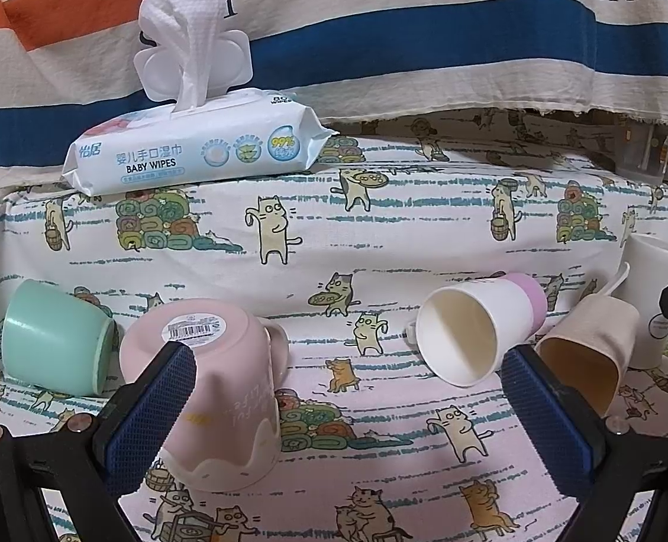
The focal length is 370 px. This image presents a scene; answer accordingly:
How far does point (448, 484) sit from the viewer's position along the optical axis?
180 millimetres

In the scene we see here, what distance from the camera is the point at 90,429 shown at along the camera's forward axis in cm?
6.6

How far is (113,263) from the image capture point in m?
0.273

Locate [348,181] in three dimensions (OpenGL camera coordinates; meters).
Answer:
(0.011, 0.069, -0.275)

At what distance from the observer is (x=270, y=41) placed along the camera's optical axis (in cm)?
29.1

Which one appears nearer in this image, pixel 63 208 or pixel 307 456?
pixel 307 456

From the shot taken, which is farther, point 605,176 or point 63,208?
point 605,176

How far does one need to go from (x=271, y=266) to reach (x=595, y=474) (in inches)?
9.82

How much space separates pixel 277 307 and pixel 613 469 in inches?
10.43

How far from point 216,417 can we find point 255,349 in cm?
4.0

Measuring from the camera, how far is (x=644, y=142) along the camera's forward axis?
0.980 feet

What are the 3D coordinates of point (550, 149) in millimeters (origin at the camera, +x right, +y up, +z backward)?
(288, 157, -401)

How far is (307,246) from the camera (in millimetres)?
274

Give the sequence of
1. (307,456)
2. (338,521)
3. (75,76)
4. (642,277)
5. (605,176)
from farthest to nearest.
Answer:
1. (605,176)
2. (75,76)
3. (642,277)
4. (307,456)
5. (338,521)

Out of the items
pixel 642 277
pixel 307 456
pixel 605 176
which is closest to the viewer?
pixel 307 456

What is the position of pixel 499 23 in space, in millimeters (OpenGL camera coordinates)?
(150, 221, -247)

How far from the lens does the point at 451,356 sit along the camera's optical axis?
0.289 meters

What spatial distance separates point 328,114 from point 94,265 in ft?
0.881

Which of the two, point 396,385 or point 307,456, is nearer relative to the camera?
point 307,456

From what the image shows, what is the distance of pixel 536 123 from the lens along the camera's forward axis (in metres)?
0.433

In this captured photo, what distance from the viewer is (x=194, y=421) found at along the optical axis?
155mm

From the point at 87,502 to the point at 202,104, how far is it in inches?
11.45

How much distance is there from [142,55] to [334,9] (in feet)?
0.578
